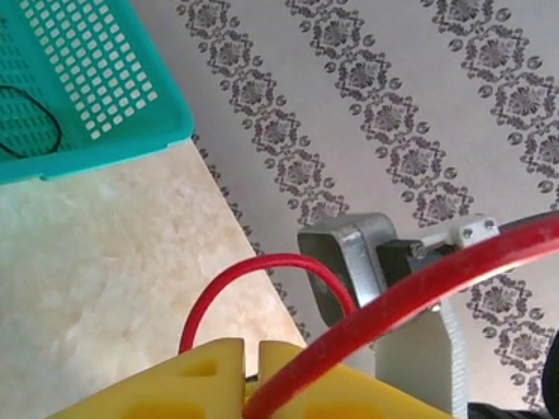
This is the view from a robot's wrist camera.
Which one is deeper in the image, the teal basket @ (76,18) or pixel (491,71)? Pixel (491,71)
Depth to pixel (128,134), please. 53.5 centimeters
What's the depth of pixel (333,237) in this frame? 21.0 centimeters
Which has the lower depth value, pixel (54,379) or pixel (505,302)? Pixel (54,379)
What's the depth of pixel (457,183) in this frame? 68.0 centimeters
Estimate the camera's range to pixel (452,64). 65.3 centimeters
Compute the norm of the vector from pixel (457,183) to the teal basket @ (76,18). 44.3 centimeters
